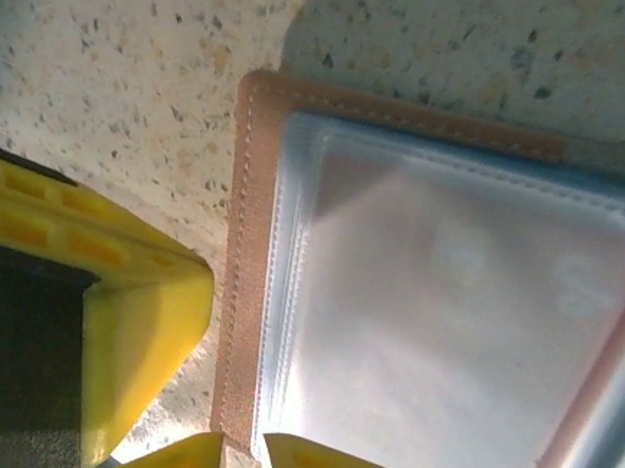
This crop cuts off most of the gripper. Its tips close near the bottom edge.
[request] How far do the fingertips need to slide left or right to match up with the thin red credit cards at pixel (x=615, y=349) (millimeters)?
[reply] The sideways correction needed to align the end effector with the thin red credit cards at pixel (x=615, y=349) is 56 mm right.
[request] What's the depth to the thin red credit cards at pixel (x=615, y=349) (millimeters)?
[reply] From where the picture was taken, the thin red credit cards at pixel (x=615, y=349) are about 84 mm away.
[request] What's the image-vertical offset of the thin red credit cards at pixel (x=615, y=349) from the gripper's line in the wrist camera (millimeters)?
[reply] To bring the jaws onto the thin red credit cards at pixel (x=615, y=349) vertically in the wrist view, the gripper should travel 22 mm up.
